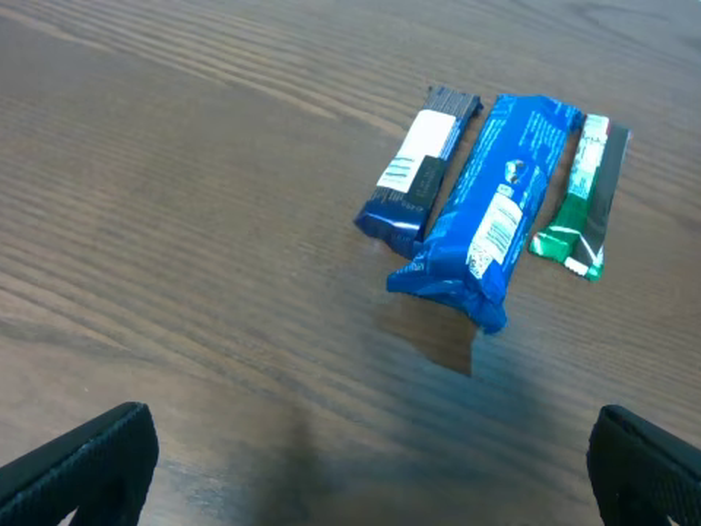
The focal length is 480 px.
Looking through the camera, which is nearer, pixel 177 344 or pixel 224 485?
pixel 224 485

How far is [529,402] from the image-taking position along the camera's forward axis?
211 millimetres

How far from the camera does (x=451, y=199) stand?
23.1cm

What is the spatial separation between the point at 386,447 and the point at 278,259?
0.104m

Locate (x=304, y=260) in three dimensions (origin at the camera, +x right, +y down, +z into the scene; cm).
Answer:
(-2.3, -0.1, 24.2)

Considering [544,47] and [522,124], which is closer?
[522,124]

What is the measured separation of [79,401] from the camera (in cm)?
19.5

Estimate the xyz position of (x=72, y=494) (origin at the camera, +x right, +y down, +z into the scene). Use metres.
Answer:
(-0.042, 0.035, 0.073)

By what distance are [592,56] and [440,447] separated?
0.353 m

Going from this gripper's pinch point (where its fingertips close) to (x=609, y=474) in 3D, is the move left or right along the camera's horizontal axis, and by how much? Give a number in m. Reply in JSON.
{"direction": "right", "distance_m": 0.045}

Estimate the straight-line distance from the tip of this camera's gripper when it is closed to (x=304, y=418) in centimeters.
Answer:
11.0

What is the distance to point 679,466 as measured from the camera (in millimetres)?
67

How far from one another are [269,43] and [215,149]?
116 mm

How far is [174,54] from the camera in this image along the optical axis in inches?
12.87

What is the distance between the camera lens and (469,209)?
0.218 m

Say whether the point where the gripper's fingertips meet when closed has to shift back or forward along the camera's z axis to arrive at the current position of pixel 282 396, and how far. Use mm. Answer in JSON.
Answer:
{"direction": "forward", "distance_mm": 108}

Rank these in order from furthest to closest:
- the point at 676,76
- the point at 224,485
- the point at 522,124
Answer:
the point at 676,76
the point at 522,124
the point at 224,485

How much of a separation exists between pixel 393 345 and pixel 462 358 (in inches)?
1.30

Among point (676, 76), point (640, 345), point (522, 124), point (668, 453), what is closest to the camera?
point (668, 453)

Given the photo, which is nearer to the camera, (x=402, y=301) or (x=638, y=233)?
(x=402, y=301)

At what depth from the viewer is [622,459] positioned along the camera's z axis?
0.081m

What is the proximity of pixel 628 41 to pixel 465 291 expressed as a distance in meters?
0.347

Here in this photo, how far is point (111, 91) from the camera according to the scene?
0.983 feet

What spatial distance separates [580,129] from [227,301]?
0.258 metres

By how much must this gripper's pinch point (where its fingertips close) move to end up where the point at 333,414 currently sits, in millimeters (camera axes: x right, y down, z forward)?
(-10, 30, 106)

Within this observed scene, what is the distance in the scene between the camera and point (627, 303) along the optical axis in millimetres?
247

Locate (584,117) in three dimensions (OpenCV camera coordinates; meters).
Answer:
(0.164, -0.101, 0.323)
